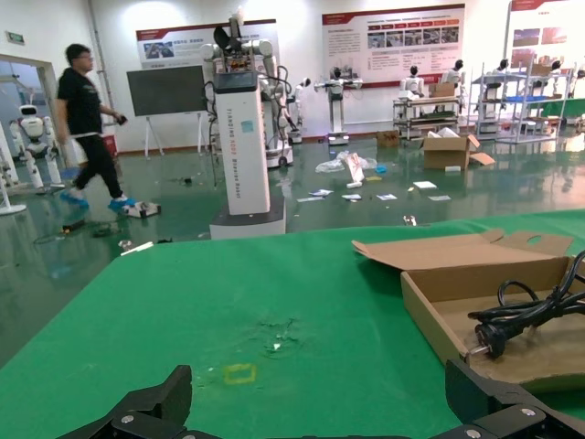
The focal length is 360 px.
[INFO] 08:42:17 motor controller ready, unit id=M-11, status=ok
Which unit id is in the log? The unit id in the log is M-11.
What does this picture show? It shows a large room with several robots, a person walking on the left, and a green-covered table in front with an open cardboard box holding a black cable.
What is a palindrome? A palindrome is a word or phrase that reads the same forwards and backwards, such as "level".
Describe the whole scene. A green-covered surface fills the foreground, with black gripper parts at the bottom edge and an open cardboard box holding a black power cable on the right. Behind it, a person in dark clothes walks across a shiny green floor scattered with papers and packaging. Several robots, some shelves and wall posters fill the back of the room.
is the person located at (87, 120) more distant from the lens than point (565, 139) no
Report the depth value at point (401, 42). Measure in metres. Reply in plain English. It's roughly 6.21 m from the lens.
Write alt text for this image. A person walks through a robotics workspace behind a green table with an open cardboard box on it.
